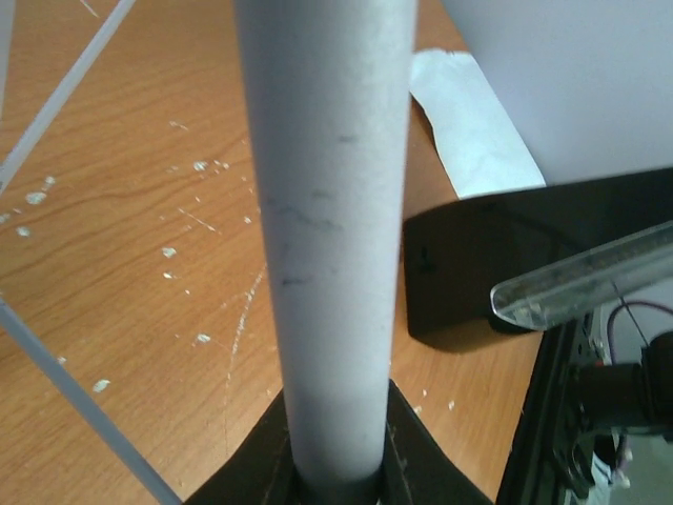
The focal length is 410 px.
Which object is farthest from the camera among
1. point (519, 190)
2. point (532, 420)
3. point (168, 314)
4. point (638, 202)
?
point (532, 420)

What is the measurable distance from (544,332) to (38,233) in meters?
0.473

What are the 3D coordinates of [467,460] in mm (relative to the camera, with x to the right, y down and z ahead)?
(101, 155, 306)

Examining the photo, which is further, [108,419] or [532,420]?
[532,420]

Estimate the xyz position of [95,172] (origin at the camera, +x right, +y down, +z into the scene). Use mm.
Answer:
(-114, -39, 195)

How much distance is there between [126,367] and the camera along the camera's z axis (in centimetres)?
17.8

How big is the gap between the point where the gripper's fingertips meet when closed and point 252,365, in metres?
0.132

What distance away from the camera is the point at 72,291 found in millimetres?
174

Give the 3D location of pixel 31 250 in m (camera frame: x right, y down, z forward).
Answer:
(-0.125, -0.001, 0.168)

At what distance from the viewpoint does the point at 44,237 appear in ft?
0.568

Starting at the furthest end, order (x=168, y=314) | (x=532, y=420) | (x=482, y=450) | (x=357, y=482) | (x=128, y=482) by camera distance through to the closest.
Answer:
(x=532, y=420) > (x=482, y=450) > (x=168, y=314) > (x=128, y=482) > (x=357, y=482)

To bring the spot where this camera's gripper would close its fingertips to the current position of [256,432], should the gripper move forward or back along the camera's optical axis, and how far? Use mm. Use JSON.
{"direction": "back", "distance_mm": 29}

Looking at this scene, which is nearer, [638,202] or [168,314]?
[168,314]

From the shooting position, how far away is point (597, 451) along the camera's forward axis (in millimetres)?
433

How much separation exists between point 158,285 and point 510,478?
1.040 ft

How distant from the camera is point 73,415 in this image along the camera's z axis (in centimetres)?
16.1

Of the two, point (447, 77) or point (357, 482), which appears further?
point (447, 77)

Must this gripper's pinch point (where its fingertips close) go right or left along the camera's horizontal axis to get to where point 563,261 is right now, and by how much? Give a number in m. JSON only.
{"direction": "right", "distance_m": 0.138}

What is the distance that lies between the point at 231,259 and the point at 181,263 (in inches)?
1.14

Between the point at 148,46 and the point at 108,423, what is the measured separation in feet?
0.661

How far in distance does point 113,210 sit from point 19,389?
8.4cm

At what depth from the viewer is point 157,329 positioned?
19.1 cm

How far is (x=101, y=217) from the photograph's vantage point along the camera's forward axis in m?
0.190

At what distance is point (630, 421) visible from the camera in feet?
1.251

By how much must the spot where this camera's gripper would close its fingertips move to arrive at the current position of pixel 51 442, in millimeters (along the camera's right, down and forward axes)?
(-108, 37, 59)

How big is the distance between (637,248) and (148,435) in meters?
0.266

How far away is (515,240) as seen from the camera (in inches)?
10.67
